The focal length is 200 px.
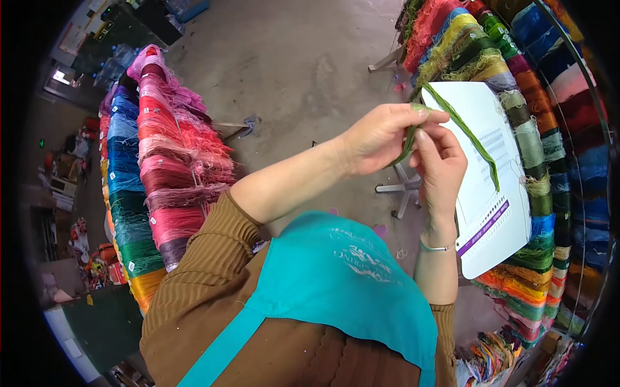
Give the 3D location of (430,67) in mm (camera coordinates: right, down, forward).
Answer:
(505, -565, 693)

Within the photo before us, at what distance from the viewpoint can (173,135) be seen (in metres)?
0.541

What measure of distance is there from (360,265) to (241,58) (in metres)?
1.989

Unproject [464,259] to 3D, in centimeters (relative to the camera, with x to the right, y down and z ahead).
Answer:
(39.5, 19.5, 41.7)

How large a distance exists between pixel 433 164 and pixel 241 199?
273mm

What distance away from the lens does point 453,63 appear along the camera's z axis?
0.530 meters

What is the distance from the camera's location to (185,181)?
0.571m

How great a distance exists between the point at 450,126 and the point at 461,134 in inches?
1.61

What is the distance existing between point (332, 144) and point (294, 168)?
58 millimetres

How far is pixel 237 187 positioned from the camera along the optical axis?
0.969 feet

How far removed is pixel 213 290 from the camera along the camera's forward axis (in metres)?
0.165

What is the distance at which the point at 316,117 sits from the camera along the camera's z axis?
1406 mm

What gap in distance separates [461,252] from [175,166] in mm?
881

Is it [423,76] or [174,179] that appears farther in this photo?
[423,76]

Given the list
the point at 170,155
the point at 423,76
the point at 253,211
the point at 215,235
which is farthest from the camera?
the point at 423,76

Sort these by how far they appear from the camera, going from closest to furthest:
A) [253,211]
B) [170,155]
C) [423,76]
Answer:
[253,211]
[170,155]
[423,76]

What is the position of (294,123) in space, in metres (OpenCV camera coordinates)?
(-0.200, -0.497, 1.431)

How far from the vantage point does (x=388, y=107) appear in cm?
22.5

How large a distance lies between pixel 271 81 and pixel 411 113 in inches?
63.84

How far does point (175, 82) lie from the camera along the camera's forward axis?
2.050 ft

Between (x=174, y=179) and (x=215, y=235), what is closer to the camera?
(x=215, y=235)

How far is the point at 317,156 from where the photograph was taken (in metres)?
0.243

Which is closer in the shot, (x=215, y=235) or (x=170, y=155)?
(x=215, y=235)
